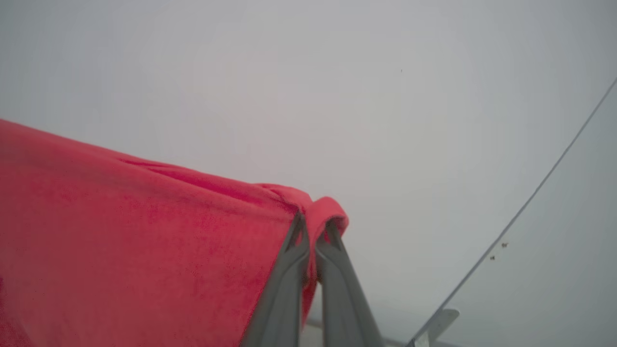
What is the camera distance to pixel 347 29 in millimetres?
399
